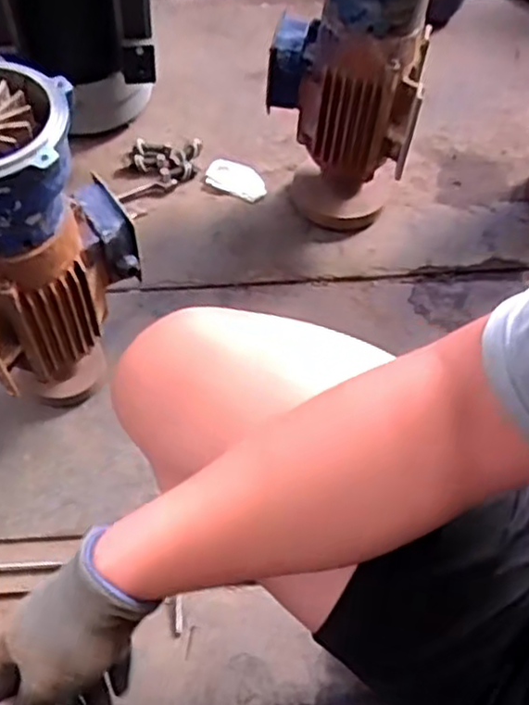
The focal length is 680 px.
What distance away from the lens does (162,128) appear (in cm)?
147.8

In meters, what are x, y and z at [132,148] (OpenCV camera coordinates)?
(-0.259, -0.392, 1.352)

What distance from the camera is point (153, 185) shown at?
51.80 inches

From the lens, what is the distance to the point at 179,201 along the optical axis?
131.1 centimetres

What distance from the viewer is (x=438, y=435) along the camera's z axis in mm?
377

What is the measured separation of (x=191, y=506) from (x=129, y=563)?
53 millimetres

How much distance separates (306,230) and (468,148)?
41.7 cm

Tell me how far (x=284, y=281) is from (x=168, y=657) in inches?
24.95

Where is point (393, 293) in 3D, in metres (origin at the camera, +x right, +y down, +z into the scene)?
(0.215, -0.096, 1.167)

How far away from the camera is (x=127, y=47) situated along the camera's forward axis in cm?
125.8

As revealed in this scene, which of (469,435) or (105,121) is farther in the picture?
(105,121)

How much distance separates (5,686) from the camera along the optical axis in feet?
1.491

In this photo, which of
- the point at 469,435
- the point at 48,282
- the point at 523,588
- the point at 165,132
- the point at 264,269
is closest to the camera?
the point at 469,435

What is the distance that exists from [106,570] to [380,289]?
853 mm

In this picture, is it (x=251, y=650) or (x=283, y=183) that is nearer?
(x=251, y=650)

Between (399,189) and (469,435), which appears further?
(399,189)

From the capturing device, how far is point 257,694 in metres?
0.795

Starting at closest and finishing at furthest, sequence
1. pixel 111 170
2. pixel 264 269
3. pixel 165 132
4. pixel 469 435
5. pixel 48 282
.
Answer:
pixel 469 435 < pixel 48 282 < pixel 264 269 < pixel 111 170 < pixel 165 132

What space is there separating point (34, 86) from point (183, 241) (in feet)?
1.743

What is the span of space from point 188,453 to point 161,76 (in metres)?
1.218

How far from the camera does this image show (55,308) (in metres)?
0.792

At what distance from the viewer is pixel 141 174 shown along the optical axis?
1327 millimetres

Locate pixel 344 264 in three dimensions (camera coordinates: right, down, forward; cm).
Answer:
(13.6, -14.9, 120.1)
